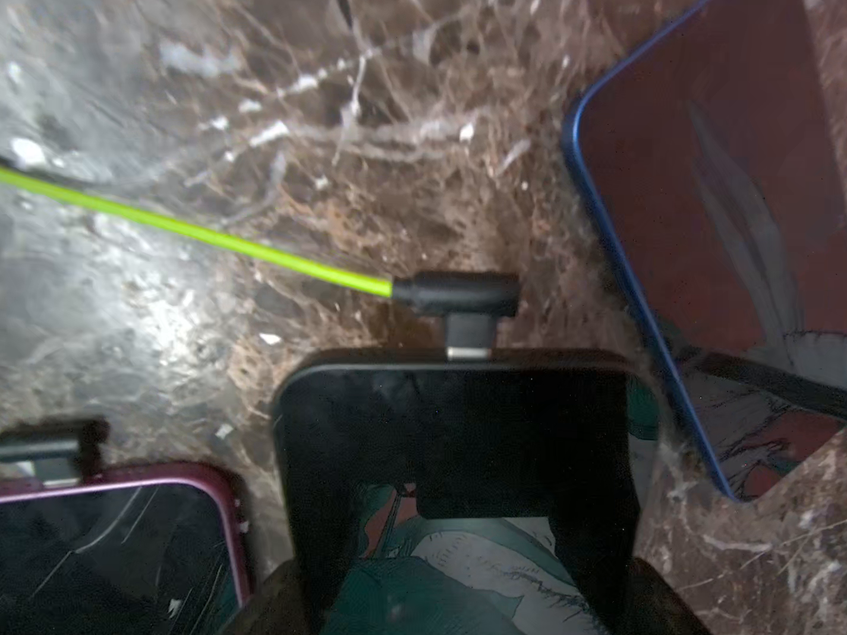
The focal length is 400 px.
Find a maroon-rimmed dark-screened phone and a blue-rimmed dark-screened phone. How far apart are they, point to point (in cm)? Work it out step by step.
Maroon-rimmed dark-screened phone: pixel (65, 572), depth: about 10.0 cm
Blue-rimmed dark-screened phone: pixel (720, 233), depth: about 11.6 cm
Difference across the image: about 19.4 cm
Depth difference = 11.6 - 10.0 = 1.6 cm
Total distance = sqrt(difference across the image^2 + depth difference^2) = sqrt(19.4^2 + 1.6^2) = 19.5 cm
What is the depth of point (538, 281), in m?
0.12
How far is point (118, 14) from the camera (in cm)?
7.8
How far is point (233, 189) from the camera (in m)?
0.09
